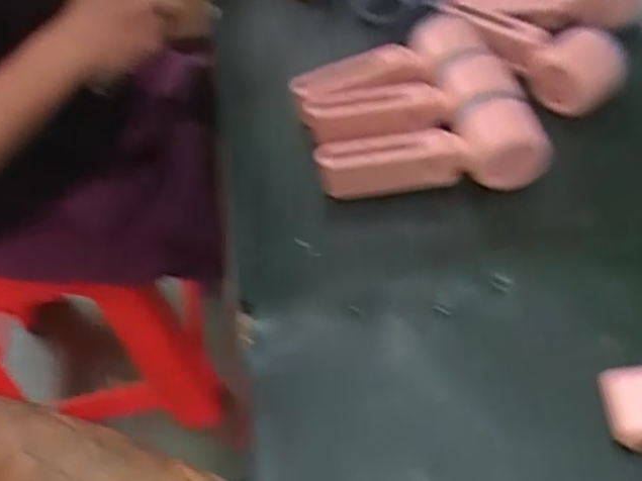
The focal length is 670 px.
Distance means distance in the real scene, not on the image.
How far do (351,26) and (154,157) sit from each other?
0.26 metres

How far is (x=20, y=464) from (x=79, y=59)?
34.6cm

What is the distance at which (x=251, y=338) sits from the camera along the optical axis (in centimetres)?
47.4

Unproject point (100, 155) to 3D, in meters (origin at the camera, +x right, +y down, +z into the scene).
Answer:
(-0.227, -0.088, 0.700)

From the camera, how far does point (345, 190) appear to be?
51.8cm

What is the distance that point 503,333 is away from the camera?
0.48 metres

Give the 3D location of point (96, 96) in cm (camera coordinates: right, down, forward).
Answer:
(-20.4, -13.1, 61.7)

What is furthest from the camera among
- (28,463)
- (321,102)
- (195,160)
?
(195,160)

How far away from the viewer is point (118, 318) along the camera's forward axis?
0.91m

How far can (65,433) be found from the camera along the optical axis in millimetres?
349

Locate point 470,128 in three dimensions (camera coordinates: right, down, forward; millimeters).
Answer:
(111, -83, 494)

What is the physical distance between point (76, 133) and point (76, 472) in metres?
0.41

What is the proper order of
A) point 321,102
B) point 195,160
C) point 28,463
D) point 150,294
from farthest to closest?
point 150,294, point 195,160, point 321,102, point 28,463

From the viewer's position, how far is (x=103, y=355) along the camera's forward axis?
136.0cm

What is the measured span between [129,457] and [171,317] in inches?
23.50

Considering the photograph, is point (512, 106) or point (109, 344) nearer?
point (512, 106)

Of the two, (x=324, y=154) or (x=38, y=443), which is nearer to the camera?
(x=38, y=443)

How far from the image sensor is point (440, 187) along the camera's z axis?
1.674 ft

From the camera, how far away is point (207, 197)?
2.615 ft

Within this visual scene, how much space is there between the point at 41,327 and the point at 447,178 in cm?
108.3

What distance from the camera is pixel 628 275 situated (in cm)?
47.3

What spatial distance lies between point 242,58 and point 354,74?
0.37m
